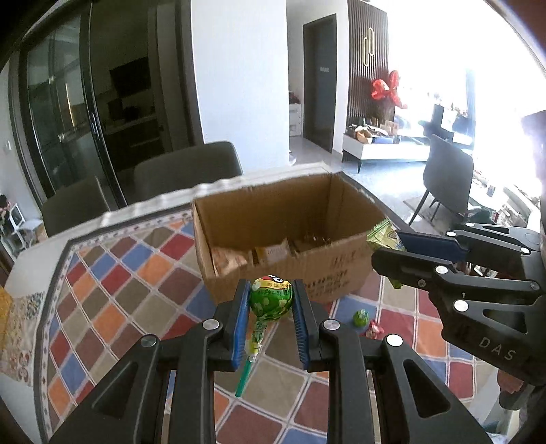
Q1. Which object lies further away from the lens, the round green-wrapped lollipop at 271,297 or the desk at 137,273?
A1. the desk

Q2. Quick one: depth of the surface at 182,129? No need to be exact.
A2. 1265 millimetres

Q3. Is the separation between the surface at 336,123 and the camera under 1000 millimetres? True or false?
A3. false

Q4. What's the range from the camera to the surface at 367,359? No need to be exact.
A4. 63 millimetres

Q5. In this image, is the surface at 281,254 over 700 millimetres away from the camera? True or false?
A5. false

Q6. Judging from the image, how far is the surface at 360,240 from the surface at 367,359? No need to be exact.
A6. 176 millimetres

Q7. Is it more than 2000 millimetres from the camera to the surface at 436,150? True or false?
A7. false

